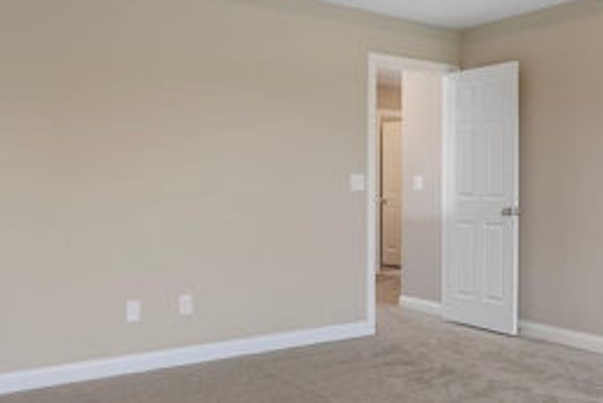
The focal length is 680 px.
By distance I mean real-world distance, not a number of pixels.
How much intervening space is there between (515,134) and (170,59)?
2.41 m

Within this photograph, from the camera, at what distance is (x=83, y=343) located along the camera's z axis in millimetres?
4202

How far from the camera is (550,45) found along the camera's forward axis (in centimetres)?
464

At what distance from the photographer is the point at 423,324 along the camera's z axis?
5.36m

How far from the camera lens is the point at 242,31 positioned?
4.61 metres

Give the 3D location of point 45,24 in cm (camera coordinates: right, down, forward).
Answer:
(-134, -97, 407)

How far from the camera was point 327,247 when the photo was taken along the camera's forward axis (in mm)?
4924

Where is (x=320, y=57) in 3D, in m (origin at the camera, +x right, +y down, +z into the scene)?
(0.17, -1.03, 4.88)

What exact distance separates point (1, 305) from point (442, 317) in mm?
3163

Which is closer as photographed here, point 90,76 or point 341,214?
point 90,76

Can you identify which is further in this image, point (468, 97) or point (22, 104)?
point (468, 97)

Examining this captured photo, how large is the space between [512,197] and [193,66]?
2.38m

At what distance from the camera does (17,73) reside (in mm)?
3999

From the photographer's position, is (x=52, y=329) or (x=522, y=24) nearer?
(x=52, y=329)

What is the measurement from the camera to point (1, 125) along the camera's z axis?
397 cm

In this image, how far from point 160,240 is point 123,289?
0.35 m

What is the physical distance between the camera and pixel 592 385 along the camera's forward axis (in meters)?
3.52

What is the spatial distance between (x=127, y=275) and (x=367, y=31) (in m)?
2.38

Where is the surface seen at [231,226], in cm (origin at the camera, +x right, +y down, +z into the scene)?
(-41, 16, 459)

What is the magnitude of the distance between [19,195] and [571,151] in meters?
3.40

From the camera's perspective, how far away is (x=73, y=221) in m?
4.16
